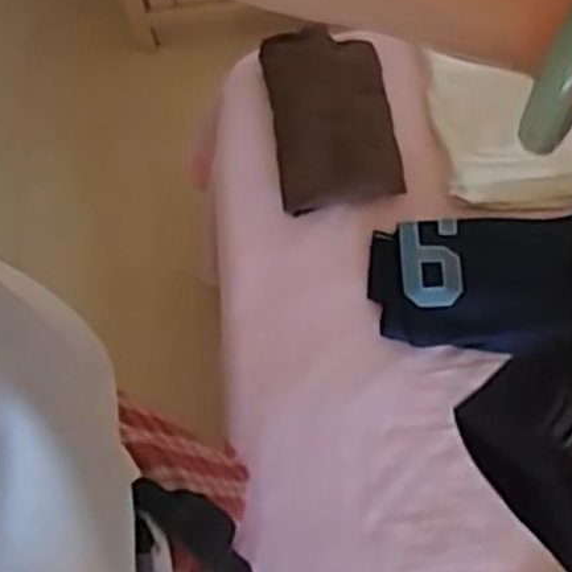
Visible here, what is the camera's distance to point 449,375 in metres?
0.932

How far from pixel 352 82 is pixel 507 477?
54.5 centimetres

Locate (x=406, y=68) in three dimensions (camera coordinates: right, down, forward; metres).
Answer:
(0.150, -0.272, 1.055)

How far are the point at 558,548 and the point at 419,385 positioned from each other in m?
0.289

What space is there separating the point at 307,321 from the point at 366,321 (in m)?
0.065

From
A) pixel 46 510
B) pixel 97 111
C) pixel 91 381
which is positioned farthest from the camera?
pixel 97 111

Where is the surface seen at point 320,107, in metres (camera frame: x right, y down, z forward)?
(0.041, -0.213, 1.005)

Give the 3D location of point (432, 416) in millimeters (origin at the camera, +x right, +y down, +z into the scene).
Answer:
(150, 132, 919)

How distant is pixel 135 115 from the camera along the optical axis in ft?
5.340

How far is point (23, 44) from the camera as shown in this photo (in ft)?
5.426

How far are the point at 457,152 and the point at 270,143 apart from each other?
0.227 meters

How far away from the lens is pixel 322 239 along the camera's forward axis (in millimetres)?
1004

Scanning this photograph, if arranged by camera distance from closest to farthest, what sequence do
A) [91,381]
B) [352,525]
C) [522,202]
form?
[91,381], [352,525], [522,202]

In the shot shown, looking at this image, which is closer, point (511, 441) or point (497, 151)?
point (511, 441)

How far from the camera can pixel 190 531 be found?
44.6cm

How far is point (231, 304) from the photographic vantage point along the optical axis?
38.28 inches

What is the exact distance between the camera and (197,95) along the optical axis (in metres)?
1.614

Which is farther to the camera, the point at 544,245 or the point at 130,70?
the point at 130,70

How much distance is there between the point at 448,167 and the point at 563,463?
1.580 ft

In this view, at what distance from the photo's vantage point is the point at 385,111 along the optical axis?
3.355 ft

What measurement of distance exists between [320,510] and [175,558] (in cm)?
47.7

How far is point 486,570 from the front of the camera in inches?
33.72

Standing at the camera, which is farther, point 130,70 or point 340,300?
point 130,70
